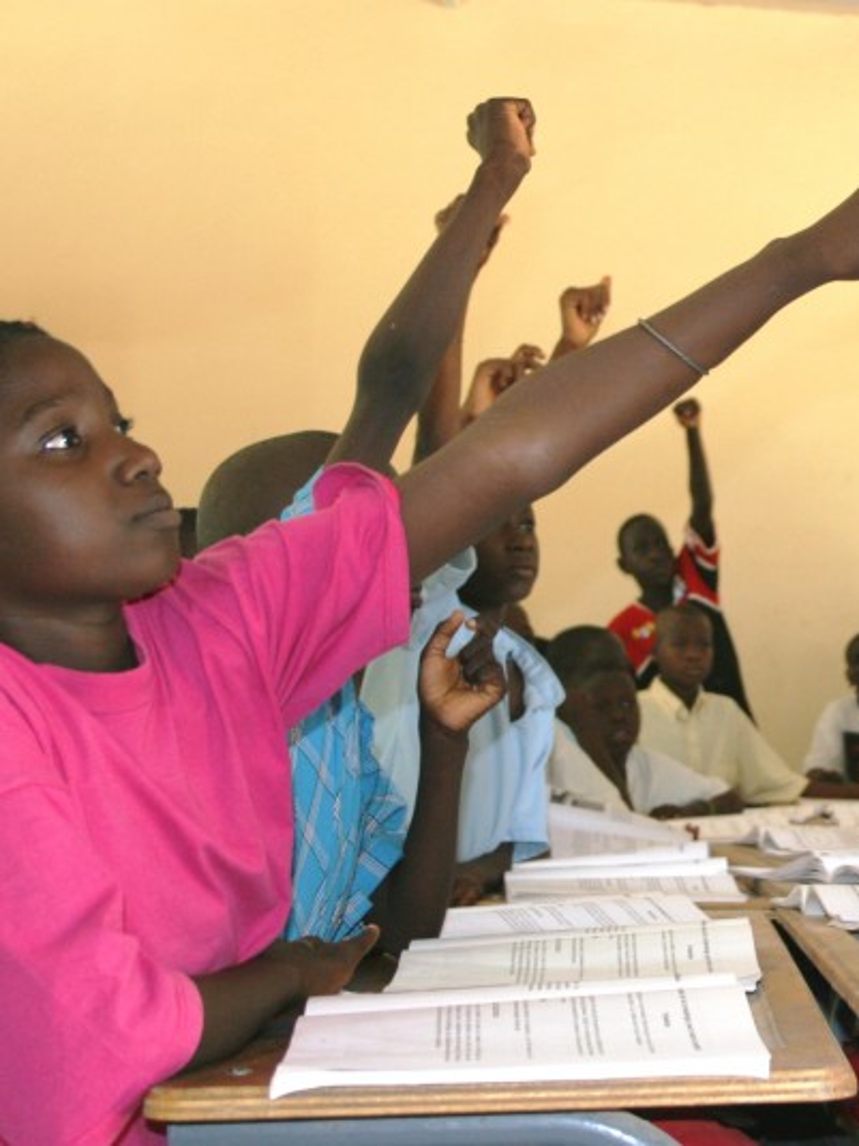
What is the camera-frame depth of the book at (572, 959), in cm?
146.7
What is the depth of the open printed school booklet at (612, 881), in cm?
220.5
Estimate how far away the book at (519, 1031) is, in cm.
114.7
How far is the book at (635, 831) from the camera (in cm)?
278.3
